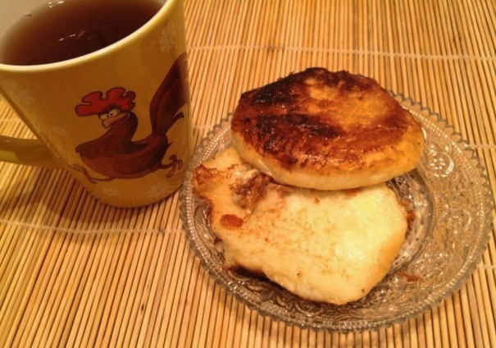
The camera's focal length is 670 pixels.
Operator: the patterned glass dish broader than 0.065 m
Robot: Yes.
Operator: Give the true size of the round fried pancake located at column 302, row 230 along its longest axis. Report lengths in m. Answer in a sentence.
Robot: The overall length of the round fried pancake located at column 302, row 230 works out to 0.101 m.
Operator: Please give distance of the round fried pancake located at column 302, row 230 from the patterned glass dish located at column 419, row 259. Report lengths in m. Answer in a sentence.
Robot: In the real scene, the round fried pancake located at column 302, row 230 and the patterned glass dish located at column 419, row 259 are separated by 0.060 m, point to point.
